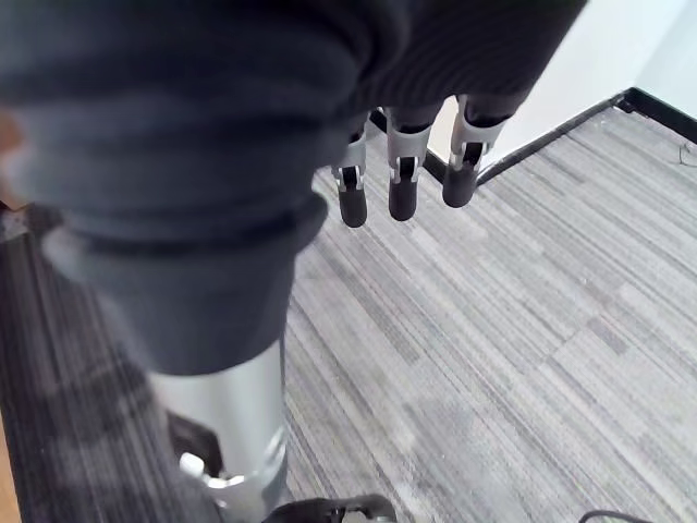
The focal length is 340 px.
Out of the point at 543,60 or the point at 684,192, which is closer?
the point at 543,60

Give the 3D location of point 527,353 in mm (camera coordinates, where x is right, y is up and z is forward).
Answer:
(354, -137, 626)

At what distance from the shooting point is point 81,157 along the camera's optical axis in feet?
0.186

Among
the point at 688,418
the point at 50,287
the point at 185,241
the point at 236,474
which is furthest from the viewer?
the point at 50,287

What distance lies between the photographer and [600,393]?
58.2 cm

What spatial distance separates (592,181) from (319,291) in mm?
722

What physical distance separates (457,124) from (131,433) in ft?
2.371

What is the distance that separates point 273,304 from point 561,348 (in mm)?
704

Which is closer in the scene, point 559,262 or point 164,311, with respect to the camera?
point 164,311

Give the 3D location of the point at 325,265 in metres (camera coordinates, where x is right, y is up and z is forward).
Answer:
(-0.015, 0.028, 0.756)

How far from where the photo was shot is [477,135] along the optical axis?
0.135 meters

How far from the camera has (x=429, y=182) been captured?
0.867 meters

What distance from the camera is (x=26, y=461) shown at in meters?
0.609

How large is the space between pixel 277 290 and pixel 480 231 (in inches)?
31.07

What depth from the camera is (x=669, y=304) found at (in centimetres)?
65.9

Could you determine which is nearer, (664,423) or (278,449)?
(278,449)

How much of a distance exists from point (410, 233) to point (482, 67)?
73.0 cm

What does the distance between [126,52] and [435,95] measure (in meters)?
0.063

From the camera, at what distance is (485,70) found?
0.251 ft

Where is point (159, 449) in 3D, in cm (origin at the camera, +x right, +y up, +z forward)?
(-30.3, -30.1, 60.7)

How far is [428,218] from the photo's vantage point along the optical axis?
2.655ft

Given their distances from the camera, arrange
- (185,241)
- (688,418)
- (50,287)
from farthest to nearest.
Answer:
(50,287) > (688,418) > (185,241)

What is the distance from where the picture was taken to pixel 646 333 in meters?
0.631
